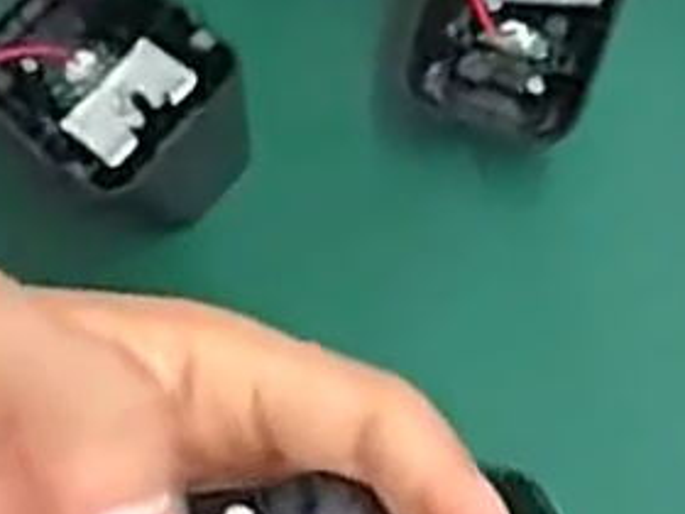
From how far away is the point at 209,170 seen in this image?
361mm

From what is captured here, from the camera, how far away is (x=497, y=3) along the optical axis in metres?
0.37

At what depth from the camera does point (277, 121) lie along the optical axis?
15.81 inches

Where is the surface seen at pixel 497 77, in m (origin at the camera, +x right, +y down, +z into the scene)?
(0.036, -0.042, 0.369)

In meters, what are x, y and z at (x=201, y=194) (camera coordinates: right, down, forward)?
(-0.032, -0.014, 0.367)

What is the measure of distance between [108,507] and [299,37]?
0.18m

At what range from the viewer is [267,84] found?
1.311 ft

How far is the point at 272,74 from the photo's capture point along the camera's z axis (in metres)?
0.40

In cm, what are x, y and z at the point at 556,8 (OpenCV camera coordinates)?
(4.9, -5.7, 36.3)

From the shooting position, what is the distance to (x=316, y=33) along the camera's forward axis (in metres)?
0.39

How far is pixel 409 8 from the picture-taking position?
1.182 feet

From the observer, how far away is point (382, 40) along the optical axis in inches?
14.63

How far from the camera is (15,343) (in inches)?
9.23
